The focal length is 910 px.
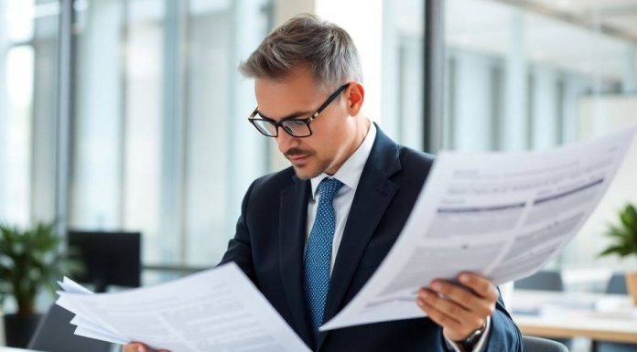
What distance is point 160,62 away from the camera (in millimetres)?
6242

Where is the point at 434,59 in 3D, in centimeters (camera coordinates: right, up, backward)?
(57, 57, -448)

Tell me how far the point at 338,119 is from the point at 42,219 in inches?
217

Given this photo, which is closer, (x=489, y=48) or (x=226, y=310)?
(x=226, y=310)

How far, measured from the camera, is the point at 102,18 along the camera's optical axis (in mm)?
6645

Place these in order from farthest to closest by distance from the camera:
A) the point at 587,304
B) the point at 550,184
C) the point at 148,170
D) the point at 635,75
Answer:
the point at 148,170 → the point at 635,75 → the point at 587,304 → the point at 550,184

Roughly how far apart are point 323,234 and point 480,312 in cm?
53

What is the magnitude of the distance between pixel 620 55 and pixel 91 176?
3766mm

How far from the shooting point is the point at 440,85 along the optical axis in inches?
179

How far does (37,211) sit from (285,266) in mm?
5497

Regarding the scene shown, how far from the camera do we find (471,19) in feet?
17.6

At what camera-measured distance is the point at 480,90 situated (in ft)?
18.1

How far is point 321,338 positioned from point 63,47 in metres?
5.52

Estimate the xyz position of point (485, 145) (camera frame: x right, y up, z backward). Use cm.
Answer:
(102, 18, -554)

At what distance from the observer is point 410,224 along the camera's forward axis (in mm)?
1201

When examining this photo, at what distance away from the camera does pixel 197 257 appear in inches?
238

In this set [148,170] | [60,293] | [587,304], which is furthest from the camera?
[148,170]

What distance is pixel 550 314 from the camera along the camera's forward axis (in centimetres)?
387

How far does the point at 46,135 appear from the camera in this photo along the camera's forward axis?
6875mm

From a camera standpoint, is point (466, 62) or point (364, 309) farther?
point (466, 62)

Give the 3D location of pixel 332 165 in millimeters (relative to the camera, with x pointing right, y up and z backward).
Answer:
(29, 20, -1827)

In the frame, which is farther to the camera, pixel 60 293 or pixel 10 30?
pixel 10 30

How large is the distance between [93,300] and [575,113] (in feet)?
14.0
